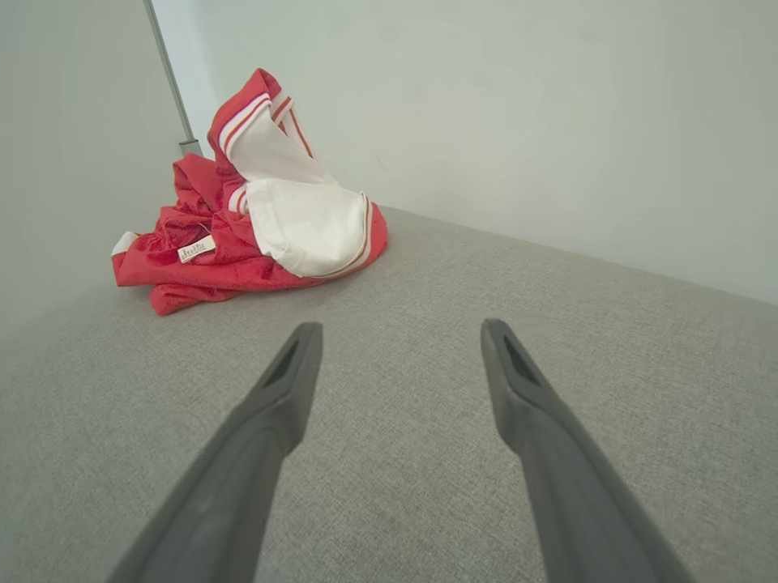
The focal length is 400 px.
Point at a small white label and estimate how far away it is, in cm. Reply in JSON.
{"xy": [204, 245], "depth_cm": 34.8}
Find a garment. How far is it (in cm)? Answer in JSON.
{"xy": [265, 229], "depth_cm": 33.9}
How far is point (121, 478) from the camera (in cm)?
22.1
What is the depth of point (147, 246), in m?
0.377
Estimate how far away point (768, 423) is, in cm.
20.2
